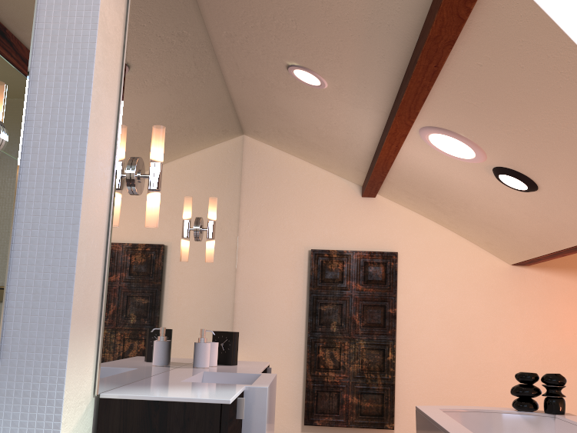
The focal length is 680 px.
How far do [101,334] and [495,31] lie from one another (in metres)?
1.56

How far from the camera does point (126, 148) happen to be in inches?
80.8

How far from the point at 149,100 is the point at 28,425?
1.15m

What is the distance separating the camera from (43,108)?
5.79 ft

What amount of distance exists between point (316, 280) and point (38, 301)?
3.49 m

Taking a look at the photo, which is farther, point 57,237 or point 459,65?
point 459,65

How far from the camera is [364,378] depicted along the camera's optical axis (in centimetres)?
493

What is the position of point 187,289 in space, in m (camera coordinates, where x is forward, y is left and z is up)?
(3.15, 0.47, -0.34)

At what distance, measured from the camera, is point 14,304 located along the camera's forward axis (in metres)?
1.67

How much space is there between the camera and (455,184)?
4.02 m

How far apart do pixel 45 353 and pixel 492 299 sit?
4.00 meters

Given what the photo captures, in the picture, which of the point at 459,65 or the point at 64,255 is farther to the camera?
the point at 459,65

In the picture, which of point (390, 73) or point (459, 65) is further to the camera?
point (390, 73)

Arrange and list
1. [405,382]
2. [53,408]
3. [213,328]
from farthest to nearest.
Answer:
[405,382], [213,328], [53,408]

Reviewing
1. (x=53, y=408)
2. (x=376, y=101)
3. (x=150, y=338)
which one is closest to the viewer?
(x=53, y=408)

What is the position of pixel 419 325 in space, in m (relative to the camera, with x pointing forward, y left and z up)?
(5.03, -0.97, -0.81)

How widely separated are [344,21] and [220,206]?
1.74 m

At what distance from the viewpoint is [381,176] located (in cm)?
447

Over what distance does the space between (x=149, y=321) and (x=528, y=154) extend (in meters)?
1.81

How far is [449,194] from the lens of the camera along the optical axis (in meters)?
4.27

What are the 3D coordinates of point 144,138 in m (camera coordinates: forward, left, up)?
(2.26, 0.48, 0.26)

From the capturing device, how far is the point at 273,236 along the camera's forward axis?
204 inches

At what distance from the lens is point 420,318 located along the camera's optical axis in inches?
198
